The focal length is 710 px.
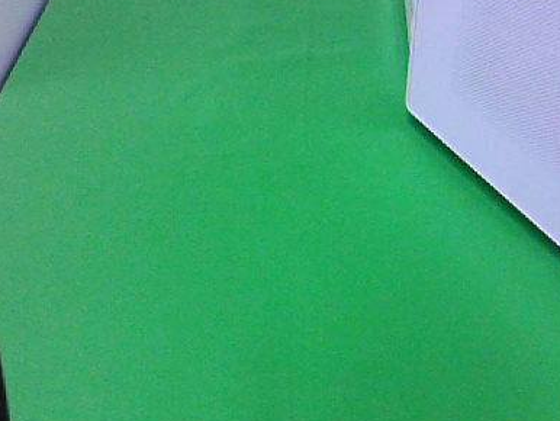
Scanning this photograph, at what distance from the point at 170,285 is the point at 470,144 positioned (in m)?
0.222

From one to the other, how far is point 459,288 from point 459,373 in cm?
5.8

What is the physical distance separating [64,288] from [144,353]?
0.076 metres

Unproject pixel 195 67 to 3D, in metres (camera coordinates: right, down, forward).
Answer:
(-0.071, -0.121, 0.604)

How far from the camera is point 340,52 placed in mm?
602

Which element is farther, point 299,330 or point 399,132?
point 399,132

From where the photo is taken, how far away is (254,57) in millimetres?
606

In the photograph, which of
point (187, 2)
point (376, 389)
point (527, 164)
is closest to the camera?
point (376, 389)

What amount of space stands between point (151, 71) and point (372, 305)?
0.293 m

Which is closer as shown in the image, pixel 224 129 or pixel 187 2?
pixel 224 129

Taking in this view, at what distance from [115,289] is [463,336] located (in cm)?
21.6

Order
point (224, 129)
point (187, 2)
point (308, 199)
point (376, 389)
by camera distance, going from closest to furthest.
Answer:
1. point (376, 389)
2. point (308, 199)
3. point (224, 129)
4. point (187, 2)

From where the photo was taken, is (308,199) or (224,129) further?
(224,129)

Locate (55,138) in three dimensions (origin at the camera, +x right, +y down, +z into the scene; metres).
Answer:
(-0.173, -0.056, 0.557)

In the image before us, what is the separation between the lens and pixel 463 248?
456 mm

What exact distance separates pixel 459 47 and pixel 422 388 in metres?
0.215

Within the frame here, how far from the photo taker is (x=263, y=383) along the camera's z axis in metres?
0.404

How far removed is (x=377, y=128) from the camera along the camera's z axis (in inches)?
21.13

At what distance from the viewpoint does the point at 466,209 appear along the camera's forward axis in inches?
18.82

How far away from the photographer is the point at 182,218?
0.493 metres

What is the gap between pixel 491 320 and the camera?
1.380 feet

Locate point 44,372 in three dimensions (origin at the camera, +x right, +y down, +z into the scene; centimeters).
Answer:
(-13.6, 9.3, 42.1)

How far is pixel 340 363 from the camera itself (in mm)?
410
